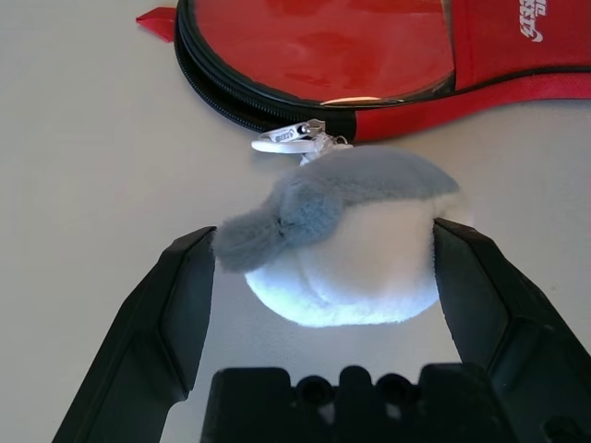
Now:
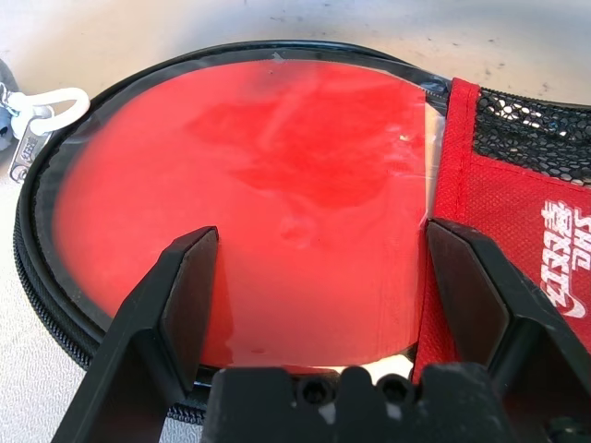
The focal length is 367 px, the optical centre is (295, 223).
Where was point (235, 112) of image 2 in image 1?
out of view
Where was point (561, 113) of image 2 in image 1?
out of view
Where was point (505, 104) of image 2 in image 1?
out of view
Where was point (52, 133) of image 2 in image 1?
out of view
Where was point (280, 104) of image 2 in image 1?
out of view
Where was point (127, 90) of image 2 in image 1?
out of view
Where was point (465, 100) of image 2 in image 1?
out of view
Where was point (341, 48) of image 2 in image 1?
out of view
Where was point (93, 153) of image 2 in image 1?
out of view
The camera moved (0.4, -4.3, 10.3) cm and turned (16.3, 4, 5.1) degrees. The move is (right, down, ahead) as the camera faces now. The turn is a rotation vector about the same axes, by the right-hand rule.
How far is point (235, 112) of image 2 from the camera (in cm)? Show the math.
Same point in image 1: out of view, so can't triangulate
Estimated depth ≈ 16.8 cm
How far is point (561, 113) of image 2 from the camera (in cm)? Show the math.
Same point in image 1: out of view, so can't triangulate
Estimated depth ≈ 15.1 cm
